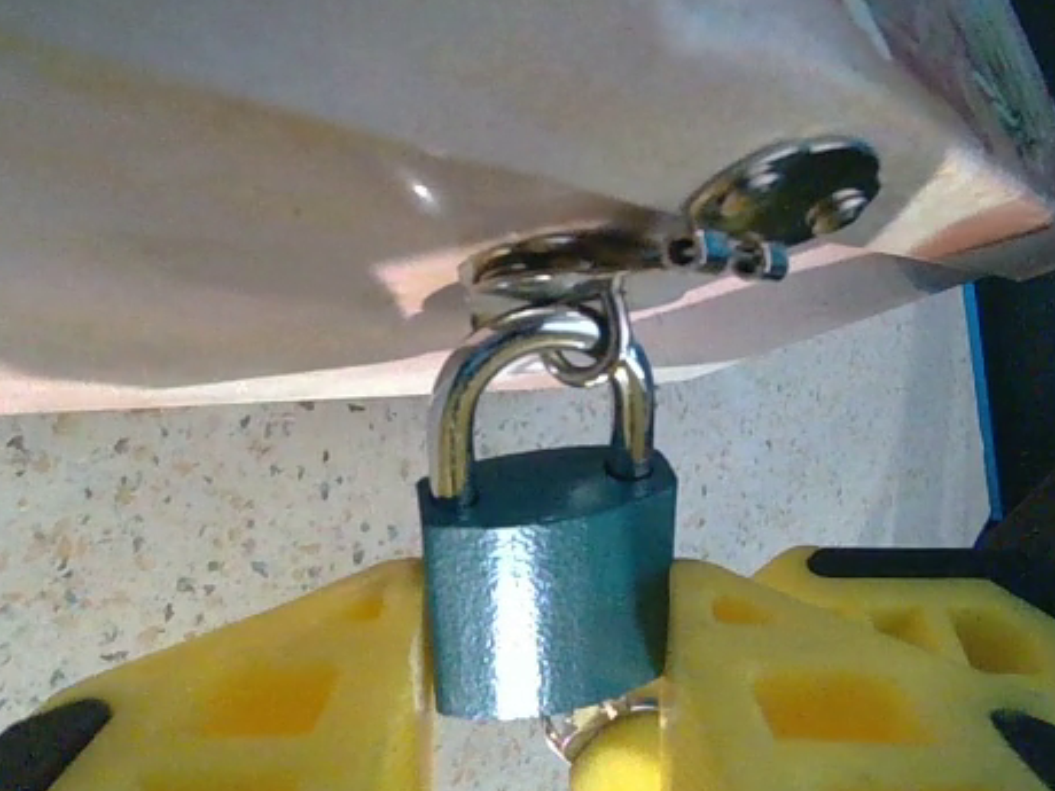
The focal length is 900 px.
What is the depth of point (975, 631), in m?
0.120
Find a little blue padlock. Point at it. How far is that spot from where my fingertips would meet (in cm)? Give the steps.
Where the fingertips would meet: at (546, 611), depth ~ 9.3 cm
Little blue padlock: at (546, 542), depth ~ 7.9 cm
Forward = object depth - fingertip depth = 7.9 - 9.3 = -1.4 cm
Right of the fingertips ~ 0.0 cm
Down from the fingertips ~ -1.1 cm
Straight-line distance = sqrt(forward**2 + right**2 + down**2) = sqrt((-1.4)**2 + 0.0**2 + (-1.1)**2) = 1.8 cm
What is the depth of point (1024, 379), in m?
0.602
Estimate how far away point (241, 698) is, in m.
0.071
